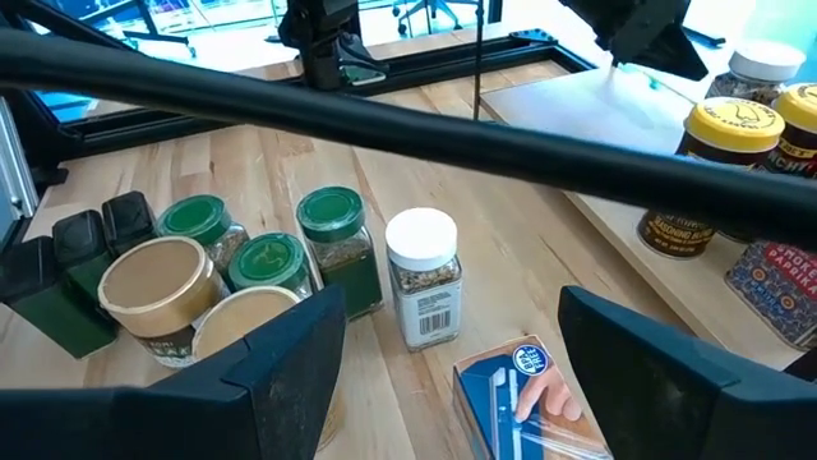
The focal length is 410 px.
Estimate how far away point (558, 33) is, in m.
0.697
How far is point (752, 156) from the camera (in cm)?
24.2
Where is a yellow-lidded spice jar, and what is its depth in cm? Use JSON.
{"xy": [733, 127], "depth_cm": 23.7}
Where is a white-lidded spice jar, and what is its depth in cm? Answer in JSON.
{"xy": [421, 230], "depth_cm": 25.5}
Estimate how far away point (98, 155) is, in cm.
53.4
